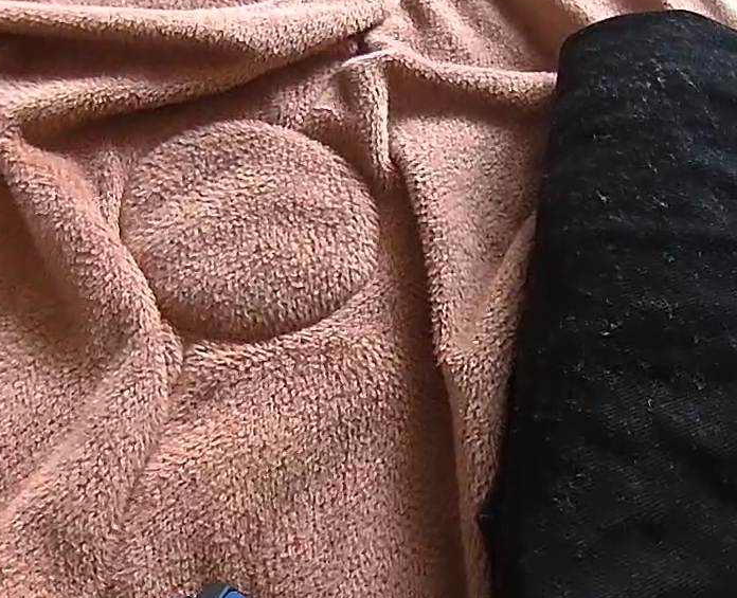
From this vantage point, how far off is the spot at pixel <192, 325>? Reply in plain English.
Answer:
It's about 12.2 cm away.
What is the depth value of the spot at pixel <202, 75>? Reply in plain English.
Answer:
Around 13.3 cm.
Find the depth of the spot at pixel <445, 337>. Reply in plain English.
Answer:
Looks like 12.1 cm.
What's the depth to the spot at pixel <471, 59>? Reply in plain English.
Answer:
It's about 16.7 cm away.
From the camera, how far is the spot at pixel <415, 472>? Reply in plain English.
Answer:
11.8 cm from the camera.
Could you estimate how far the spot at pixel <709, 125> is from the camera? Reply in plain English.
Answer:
The camera is 11.7 cm from the spot at pixel <709, 125>.
